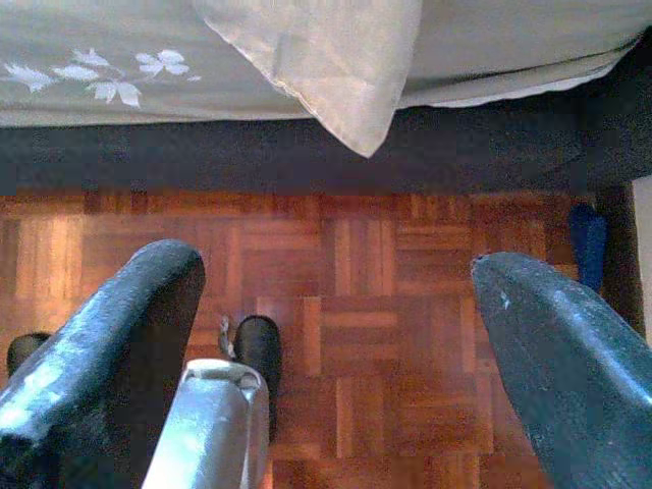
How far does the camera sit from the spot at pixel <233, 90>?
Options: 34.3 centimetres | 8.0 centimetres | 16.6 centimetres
34.3 centimetres
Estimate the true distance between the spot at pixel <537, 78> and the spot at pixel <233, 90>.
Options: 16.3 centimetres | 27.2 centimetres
27.2 centimetres
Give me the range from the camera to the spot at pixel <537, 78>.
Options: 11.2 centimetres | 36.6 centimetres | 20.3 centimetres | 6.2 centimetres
36.6 centimetres
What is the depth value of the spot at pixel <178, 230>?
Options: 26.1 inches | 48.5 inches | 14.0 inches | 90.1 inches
26.1 inches
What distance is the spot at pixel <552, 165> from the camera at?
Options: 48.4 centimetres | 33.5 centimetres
48.4 centimetres
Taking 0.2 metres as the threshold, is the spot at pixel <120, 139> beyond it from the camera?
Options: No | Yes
Yes
